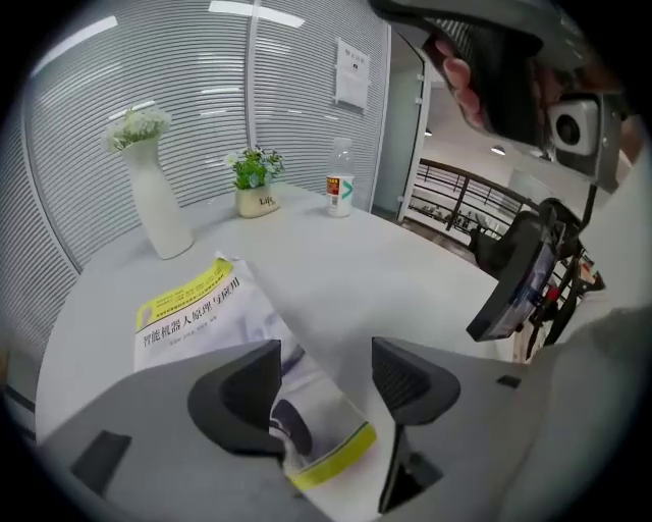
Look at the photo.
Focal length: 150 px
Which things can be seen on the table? A flower vase, a small potted plant, a bottle, and a white-and-yellow printed package or bag
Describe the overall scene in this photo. A wide-angle view shows a white table in an indoor space, with a few items standing or lying on it and a gripper's dark-tipped jaws in the foreground. Behind the table are glass panels with horizontal stripes, and a doorway on the right opens toward a railing. A hand and some camera equipment are visible at the upper right.
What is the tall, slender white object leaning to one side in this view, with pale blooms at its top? It is a white vase holding white flowers.
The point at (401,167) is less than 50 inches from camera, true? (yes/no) no
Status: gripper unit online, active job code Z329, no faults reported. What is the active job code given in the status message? Z329
